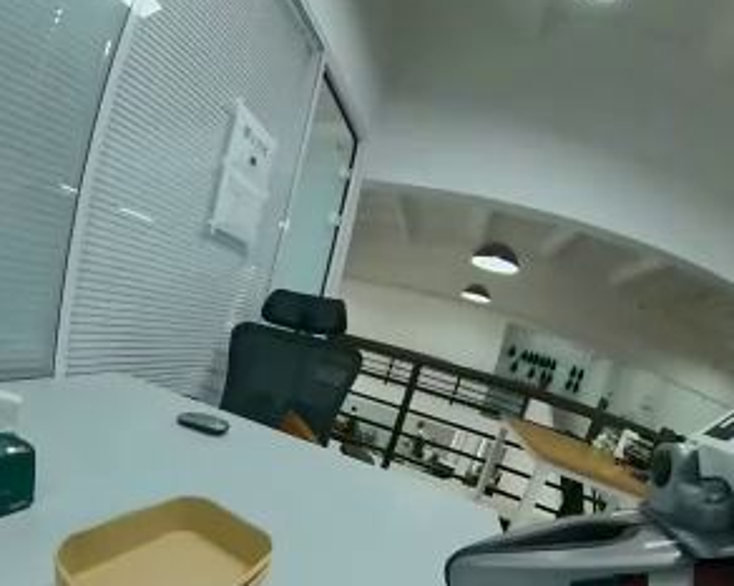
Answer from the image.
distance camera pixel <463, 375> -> ~302.3cm
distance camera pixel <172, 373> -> ~113.5cm
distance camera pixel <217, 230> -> ~129.8cm
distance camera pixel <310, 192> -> ~218.6cm
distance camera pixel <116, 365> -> ~88.1cm
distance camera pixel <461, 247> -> ~456.4cm
